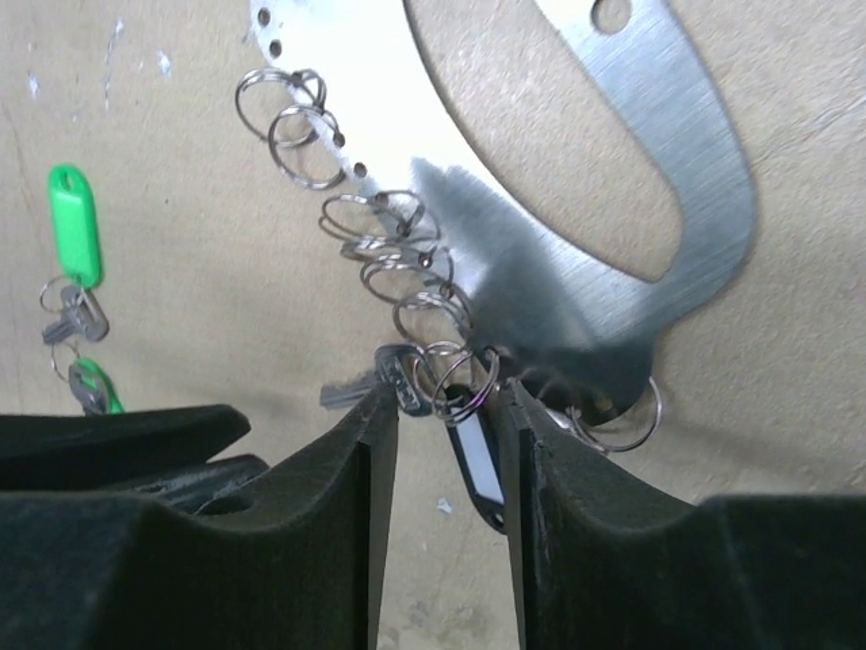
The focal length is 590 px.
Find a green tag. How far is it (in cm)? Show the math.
Pixel: (69, 190)
Edges: (66, 165), (83, 287)
Size in the image = sqrt((83 - 66)^2 + (287 - 165)^2) = 123 px
Real size: about 4.7 cm
Distance from the camera = focal length * real size / size in the image = 590 * 4.7 / 123 = 22.5 cm
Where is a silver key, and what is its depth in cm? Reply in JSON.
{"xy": [81, 321], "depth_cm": 24.6}
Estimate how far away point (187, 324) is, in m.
0.219
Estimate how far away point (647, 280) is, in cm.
13.7
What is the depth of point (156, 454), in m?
0.160
